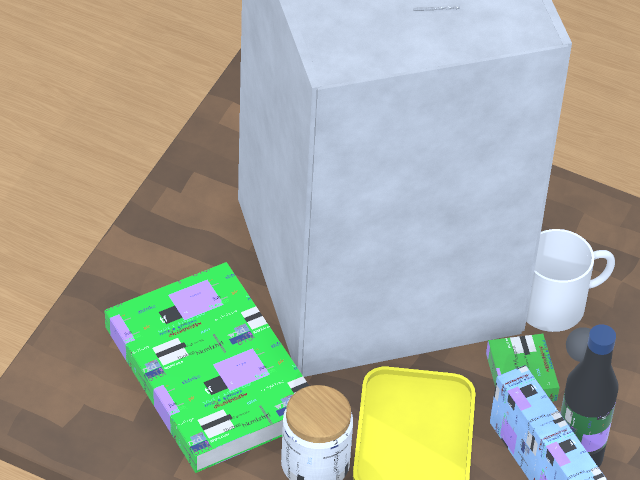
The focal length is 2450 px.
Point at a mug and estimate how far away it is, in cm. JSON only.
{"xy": [563, 280], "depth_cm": 308.8}
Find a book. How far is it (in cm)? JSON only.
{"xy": [207, 364], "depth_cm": 294.5}
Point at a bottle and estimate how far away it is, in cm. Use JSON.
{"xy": [592, 393], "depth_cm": 279.0}
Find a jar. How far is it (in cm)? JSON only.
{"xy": [317, 434], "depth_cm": 279.4}
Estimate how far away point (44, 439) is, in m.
2.91
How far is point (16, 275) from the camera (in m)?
4.20
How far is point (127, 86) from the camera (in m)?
4.49
